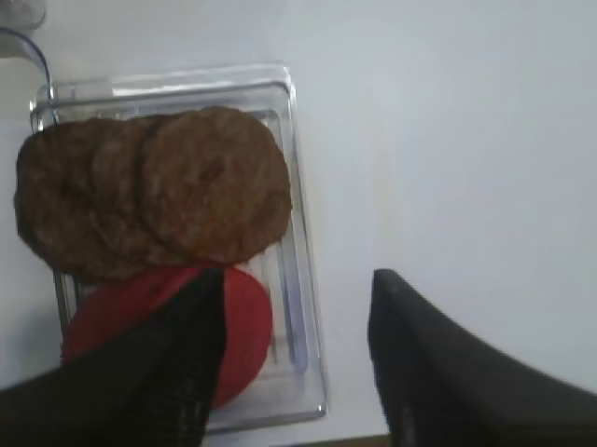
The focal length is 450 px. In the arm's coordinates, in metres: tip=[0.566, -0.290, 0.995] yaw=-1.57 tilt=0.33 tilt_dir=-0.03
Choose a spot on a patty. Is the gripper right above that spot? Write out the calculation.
Patty: at (215, 183)
Going straight down, the gripper lands at: (295, 235)
Error right in the image ≈ -0.044 m
Error up in the image ≈ 0.032 m
Image right, in the arm's axes = (cos(yaw), sin(yaw)) = (cos(-1.57), sin(-1.57)) = (0.001, -1.000)
Image up, in the arm's axes = (-sin(yaw), cos(yaw)) = (1.000, 0.001)
Move = error right × image right + error up × image up = -0.044 × (0.001, -1.000) + 0.032 × (1.000, 0.001) = (0.032, 0.044) m
Goal = tip + move = (0.566, -0.290) + (0.032, 0.044) = (0.598, -0.246) m
Distance to move = √(0.032² + 0.044²) = 0.054 m
Lined up (within 0.02 m)? 0.054 ≥ 0.02, so no
